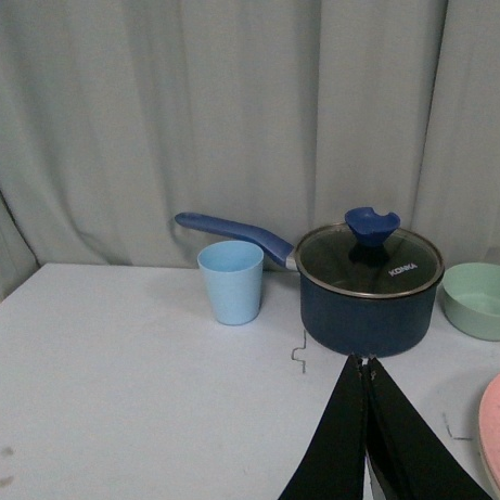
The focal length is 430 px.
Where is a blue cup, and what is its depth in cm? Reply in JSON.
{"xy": [233, 306], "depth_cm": 51.4}
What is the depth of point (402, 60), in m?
0.449
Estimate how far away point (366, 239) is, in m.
0.474
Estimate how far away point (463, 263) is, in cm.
59.9
